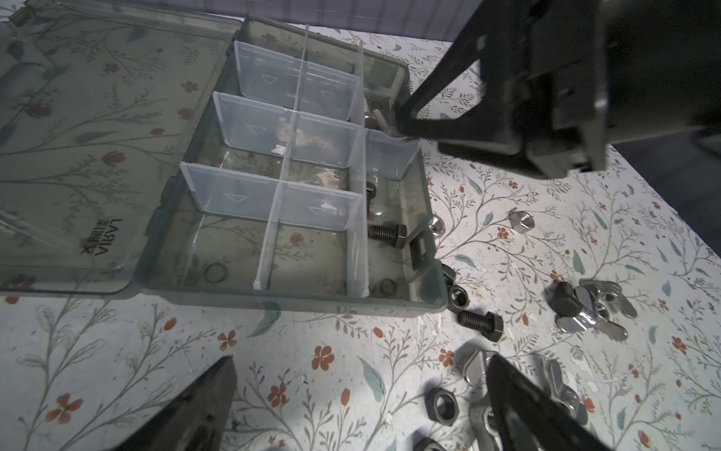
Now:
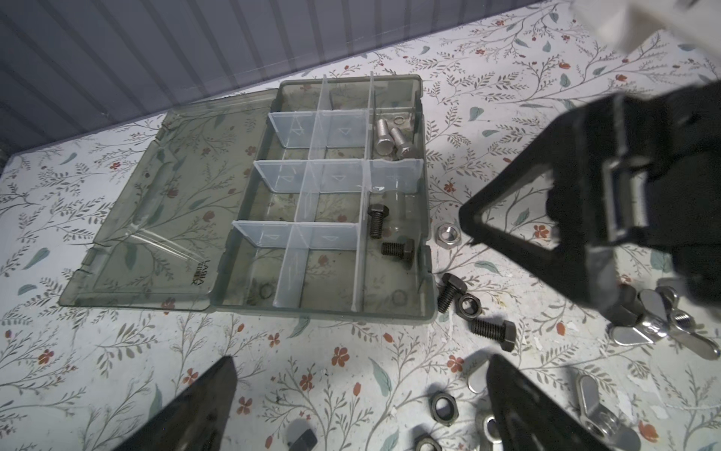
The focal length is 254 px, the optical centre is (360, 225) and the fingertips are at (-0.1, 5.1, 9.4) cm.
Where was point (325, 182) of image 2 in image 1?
[299, 147]
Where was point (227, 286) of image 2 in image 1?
[157, 259]
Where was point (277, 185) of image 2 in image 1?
[234, 137]
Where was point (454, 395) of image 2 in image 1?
[451, 391]
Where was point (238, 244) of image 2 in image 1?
[178, 201]
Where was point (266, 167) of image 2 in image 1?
[229, 105]
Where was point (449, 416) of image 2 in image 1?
[449, 415]
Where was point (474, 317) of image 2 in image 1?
[463, 309]
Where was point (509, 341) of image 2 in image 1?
[499, 331]
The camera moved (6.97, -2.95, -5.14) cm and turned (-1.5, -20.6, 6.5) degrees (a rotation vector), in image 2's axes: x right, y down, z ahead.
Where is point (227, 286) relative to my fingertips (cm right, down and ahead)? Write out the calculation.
Match in image 1: (157, 259)
Lens distortion: small
With the camera's turn undone = (157, 259) rotated by (1.5, 20.6, -6.5) degrees = (281, 261)
Parallax in x = 281 − 227 = 54 px
Pixels from centre = 281 − 360 = -79 px
Depth = (focal length × move right − pixels from centre × move ahead) / parallax = (254 × 6.97 − (-79) × (-5.14)) / 54 = (1770.38 − 406.06) / 54 = 1364.32 / 54 = 25.3 cm
Right of the camera ≈ -13.4 cm
Down from the camera ≈ 5.7 cm
Offset = (right, down, depth) − fingertips = (-13.4, 5.7, 25.3) − (-0.1, 5.1, 9.4) = (-13.3, 0.6, 15.9) cm
If I closed now, would that point be between the fingertips? no
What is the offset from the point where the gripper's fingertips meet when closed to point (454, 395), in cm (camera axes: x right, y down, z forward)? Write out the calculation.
Match in image 1: (451, 391)
Lens distortion: small
With the camera's turn undone = (451, 391) rotated by (1.5, 20.6, -6.5) degrees = (597, 402)
Parallax in x = 597 − 454 = 143 px
Pixels from centre = 597 − 360 = 237 px
Depth = (focal length × move right − pixels from centre × move ahead) / parallax = (254 × 6.97 − 237 × (-5.14)) / 143 = (1770.38 − (-1218.18)) / 143 = 2988.56 / 143 = 20.9 cm
Right of the camera ≈ 7.8 cm
Down from the camera ≈ 13.1 cm
Offset = (right, down, depth) − fingertips = (7.8, 13.1, 20.9) − (-0.1, 5.1, 9.4) = (7.9, 8.0, 11.5) cm
If I closed now, would that point be between the fingertips? no
